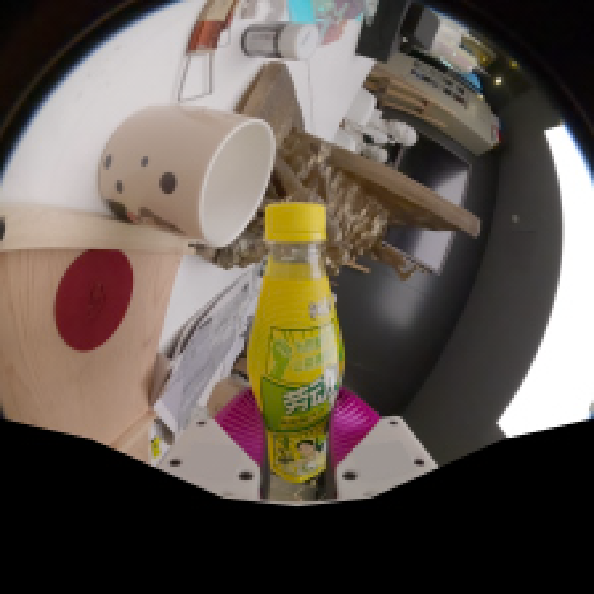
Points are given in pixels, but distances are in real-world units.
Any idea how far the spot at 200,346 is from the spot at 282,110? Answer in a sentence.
distance from the spot at 200,346 to the spot at 282,110 is roughly 42.4 centimetres
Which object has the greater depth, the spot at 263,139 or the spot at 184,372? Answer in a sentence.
Of the spot at 263,139 and the spot at 184,372, the more distant from the viewpoint is the spot at 184,372.
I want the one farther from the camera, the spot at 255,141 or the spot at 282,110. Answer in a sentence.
Between the spot at 282,110 and the spot at 255,141, the one that lies farther from the camera is the spot at 282,110.
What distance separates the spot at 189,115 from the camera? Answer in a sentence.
Seen from the camera, the spot at 189,115 lies at a depth of 8.5 centimetres.
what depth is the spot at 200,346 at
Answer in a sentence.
The spot at 200,346 appears at a camera distance of 41.8 centimetres.
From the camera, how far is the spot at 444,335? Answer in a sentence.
The camera depth at the spot at 444,335 is 237.3 centimetres.
